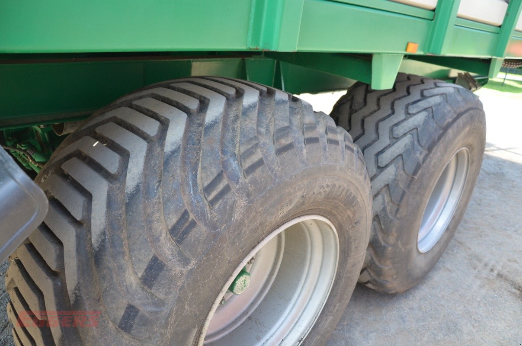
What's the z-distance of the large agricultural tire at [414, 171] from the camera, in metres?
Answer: 3.208 metres
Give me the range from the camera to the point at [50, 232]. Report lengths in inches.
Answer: 85.3 inches
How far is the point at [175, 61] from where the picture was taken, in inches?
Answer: 113.4 inches
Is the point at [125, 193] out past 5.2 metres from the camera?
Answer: No
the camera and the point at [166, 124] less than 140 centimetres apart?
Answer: No
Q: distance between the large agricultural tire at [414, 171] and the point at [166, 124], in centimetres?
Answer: 152.3 centimetres
